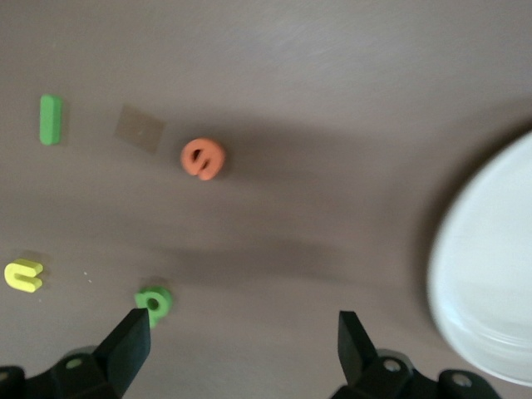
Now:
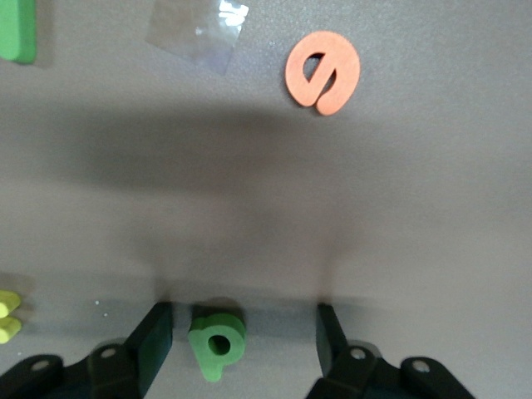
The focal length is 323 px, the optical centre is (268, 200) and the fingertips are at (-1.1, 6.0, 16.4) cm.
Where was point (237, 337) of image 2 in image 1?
[163, 300]
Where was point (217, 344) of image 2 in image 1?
[152, 303]
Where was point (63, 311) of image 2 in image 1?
[66, 276]
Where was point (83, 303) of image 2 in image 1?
[77, 273]
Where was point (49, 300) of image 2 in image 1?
[59, 269]
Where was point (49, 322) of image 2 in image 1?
[58, 282]
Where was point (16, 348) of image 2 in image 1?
[39, 297]
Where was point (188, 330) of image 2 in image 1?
[137, 294]
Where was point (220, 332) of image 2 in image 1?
[153, 296]
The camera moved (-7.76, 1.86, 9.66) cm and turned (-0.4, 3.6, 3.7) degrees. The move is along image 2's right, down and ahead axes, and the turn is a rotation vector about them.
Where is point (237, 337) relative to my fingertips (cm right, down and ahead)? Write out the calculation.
In image 1: (163, 300)
Lens distortion: small
With the camera's turn undone = (163, 300) rotated by (0.4, -3.6, -3.7) degrees = (147, 307)
Shift in x = 147 − 237 = -90 px
Pixels from centre = 147 − 268 = -121 px
Depth = (focal length × move right − pixels from centre × move ahead) / shift = (323 × (-7.76) − (-121) × 9.66) / (-90) = (-2506.48 − (-1168.86)) / (-90) = -1337.62 / (-90) = 14.9 cm
Right of the camera = (x − centre x) × depth / focal length = (237 − 268) × 14.9 / 323 = -1.4 cm
Down from the camera = (y − centre y) × depth / focal length = (337 − 200) × 14.9 / 323 = 6.3 cm
Offset = (right, down, depth) − fingertips = (-1.4, 6.3, 14.9) − (-1.1, 6.0, 16.4) = (-0.3, 0.3, -1.5) cm
Is that point where the fingertips would close? yes
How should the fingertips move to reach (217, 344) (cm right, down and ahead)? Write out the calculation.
In image 1: (152, 303)
Lens distortion: small
With the camera's turn undone = (152, 303) rotated by (0.4, -3.6, -3.7) degrees = (136, 311)
Shift in x = 136 − 217 = -81 px
Pixels from centre = 136 − 268 = -132 px
Depth = (focal length × move right − pixels from centre × move ahead) / shift = (323 × (-7.76) − (-132) × 9.66) / (-81) = (-2506.48 − (-1275.12)) / (-81) = -1231.36 / (-81) = 15.2 cm
Right of the camera = (x − centre x) × depth / focal length = (217 − 268) × 15.2 / 323 = -2.4 cm
Down from the camera = (y − centre y) × depth / focal length = (344 − 200) × 15.2 / 323 = 6.8 cm
Offset = (right, down, depth) − fingertips = (-2.4, 6.8, 15.2) − (-1.1, 6.0, 16.4) = (-1.3, 0.8, -1.2) cm
Is that point where the fingertips would close? yes
